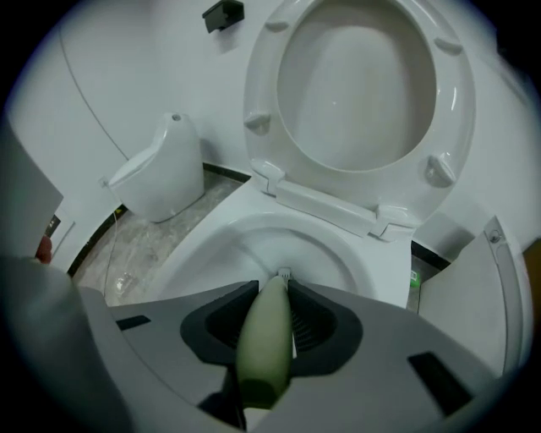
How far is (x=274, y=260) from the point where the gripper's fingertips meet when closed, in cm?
23.0

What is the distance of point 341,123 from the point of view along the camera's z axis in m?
0.169

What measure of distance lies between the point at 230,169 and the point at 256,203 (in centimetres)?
89.0

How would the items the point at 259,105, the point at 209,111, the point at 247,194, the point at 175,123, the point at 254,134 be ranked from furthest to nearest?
the point at 209,111 → the point at 175,123 → the point at 247,194 → the point at 254,134 → the point at 259,105

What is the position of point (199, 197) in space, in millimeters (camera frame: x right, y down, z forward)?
(-573, -159, 906)

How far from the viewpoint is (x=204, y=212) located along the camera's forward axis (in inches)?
31.64

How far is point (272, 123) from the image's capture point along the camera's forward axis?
18.2cm

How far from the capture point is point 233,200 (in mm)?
258

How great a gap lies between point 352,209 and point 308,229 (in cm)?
8.6

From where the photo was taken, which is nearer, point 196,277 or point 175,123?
point 196,277

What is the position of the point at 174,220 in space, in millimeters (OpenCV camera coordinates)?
(-690, 17, 759)

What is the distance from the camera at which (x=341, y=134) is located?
0.178 m

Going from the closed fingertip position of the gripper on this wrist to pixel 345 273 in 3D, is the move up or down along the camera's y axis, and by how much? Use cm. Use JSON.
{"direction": "down", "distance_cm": 5.7}

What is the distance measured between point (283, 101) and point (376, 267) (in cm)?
29.1

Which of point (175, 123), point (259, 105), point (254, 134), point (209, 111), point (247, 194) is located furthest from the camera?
point (209, 111)

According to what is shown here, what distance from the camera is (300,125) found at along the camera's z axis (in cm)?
19.6

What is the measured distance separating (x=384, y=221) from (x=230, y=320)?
222mm

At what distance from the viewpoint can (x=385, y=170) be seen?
122 millimetres

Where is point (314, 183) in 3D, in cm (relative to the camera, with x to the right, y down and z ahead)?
(6.9, -5.6, 20.2)

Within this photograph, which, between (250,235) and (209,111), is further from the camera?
(209,111)

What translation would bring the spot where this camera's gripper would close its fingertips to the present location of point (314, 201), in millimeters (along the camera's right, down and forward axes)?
(74, -80, 97)

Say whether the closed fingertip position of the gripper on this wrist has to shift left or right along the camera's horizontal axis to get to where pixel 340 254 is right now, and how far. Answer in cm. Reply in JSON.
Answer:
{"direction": "right", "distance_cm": 12.4}

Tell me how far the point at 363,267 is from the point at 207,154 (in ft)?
4.294

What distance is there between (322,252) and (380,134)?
257 millimetres

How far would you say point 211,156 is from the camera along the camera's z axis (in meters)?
1.012

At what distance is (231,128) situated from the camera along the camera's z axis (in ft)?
2.365

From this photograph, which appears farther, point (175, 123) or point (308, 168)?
point (175, 123)
